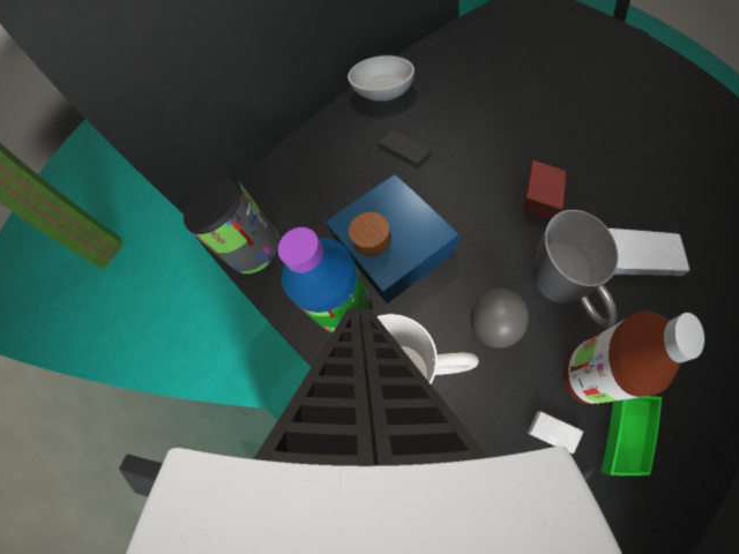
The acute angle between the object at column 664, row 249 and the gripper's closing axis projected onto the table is 5°.
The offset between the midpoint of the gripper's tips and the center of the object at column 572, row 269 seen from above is 21.5 centimetres.
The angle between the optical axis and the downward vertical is 25°.
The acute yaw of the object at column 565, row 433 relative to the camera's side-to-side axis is 30°.
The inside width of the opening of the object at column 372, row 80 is 10.0 centimetres.
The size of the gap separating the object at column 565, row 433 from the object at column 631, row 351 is 2.7 centimetres.
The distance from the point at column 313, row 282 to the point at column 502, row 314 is 16.3 centimetres.
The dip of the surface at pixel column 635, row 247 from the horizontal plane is 0°.
